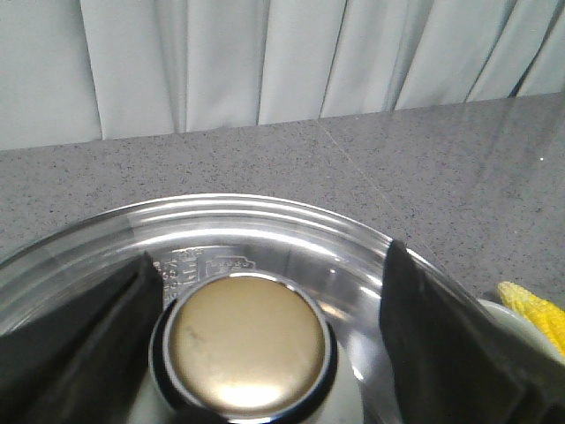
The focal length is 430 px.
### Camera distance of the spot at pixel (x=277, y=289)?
11.6 cm

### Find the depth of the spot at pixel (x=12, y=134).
44.9 cm

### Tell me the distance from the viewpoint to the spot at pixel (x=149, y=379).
9.9 cm

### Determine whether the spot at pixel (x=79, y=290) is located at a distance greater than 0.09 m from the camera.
yes

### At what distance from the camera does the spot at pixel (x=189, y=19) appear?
44.2 cm

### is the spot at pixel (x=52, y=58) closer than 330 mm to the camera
no

